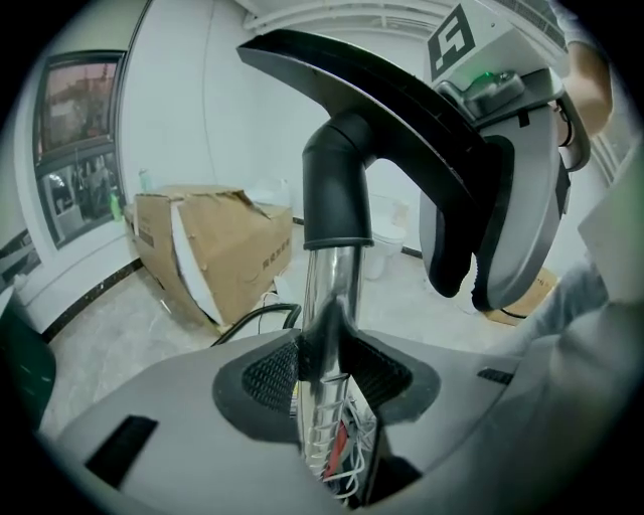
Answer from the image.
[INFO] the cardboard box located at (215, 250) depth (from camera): 48.0 cm
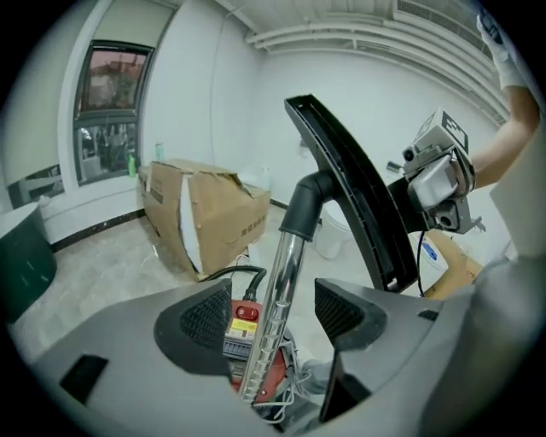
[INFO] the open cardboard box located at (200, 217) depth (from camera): 53.3 cm
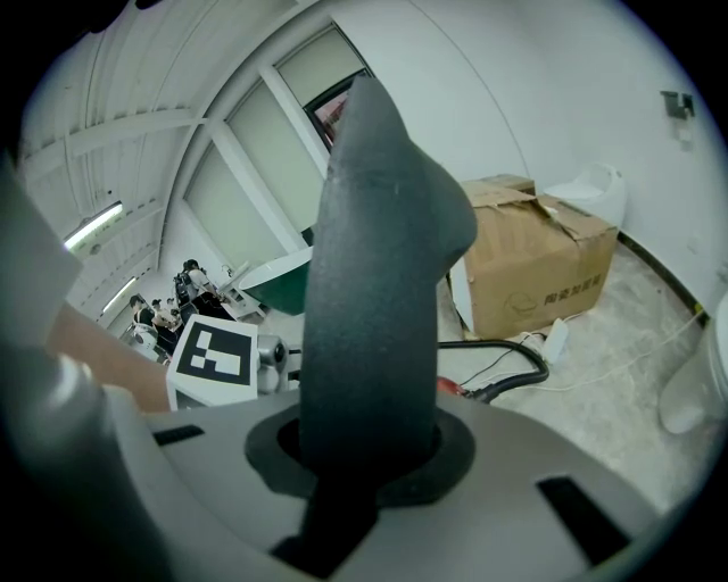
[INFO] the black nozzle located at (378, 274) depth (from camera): 5.3 cm
